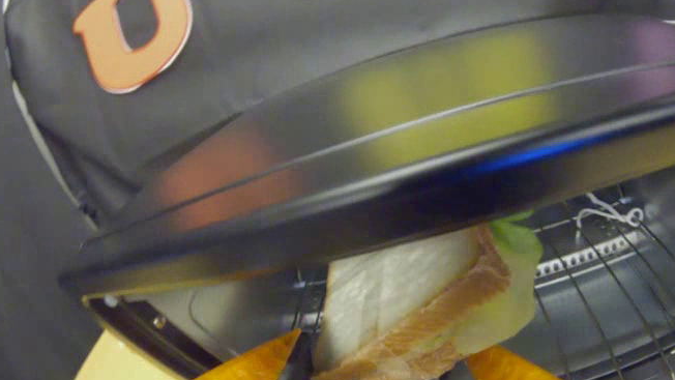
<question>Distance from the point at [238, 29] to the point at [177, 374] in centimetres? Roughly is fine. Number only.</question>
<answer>54</answer>
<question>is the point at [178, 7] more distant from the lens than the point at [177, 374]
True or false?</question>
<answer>true</answer>
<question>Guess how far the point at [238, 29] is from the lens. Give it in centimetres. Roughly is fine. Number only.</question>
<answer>47</answer>
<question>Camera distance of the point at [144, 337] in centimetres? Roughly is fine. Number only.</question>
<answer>10</answer>
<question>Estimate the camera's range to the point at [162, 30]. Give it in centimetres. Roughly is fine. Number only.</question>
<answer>49</answer>
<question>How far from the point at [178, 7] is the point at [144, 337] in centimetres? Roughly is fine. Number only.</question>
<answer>62</answer>
